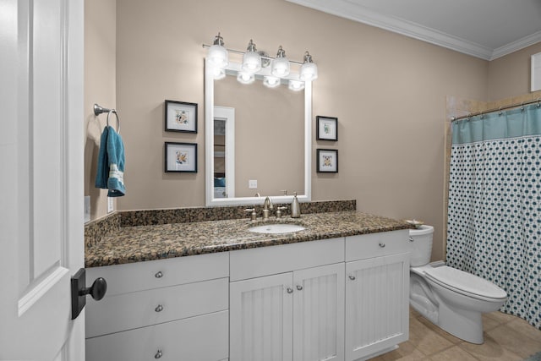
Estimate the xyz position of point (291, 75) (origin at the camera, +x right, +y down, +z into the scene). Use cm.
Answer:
(16, -83, 194)

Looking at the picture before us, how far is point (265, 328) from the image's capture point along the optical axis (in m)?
1.24

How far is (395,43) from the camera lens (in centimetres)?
233

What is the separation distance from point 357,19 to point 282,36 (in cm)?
76

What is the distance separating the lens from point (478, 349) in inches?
68.4

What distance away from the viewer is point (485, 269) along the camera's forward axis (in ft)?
7.53

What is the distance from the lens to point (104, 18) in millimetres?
1318

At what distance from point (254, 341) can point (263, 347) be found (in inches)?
2.7

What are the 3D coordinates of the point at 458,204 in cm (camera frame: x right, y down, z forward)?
(195, 24, 253)

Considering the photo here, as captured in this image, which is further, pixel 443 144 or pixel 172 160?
pixel 443 144

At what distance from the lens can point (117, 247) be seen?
1.09 metres

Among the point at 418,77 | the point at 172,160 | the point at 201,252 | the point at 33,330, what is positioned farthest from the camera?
the point at 418,77

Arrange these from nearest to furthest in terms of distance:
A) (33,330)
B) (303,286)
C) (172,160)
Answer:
(33,330)
(303,286)
(172,160)

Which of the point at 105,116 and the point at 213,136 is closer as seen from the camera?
the point at 105,116

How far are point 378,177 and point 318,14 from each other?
1500 millimetres

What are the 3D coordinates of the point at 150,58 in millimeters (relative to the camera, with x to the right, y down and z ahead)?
(-773, -781, 1571)

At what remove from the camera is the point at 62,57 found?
20.0 inches

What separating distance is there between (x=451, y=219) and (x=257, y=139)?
7.46ft

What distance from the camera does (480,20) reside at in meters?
2.28

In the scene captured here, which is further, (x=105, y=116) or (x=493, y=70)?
(x=493, y=70)

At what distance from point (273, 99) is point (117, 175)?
4.01 feet

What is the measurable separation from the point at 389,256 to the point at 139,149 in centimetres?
174

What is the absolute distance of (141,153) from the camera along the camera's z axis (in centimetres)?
157
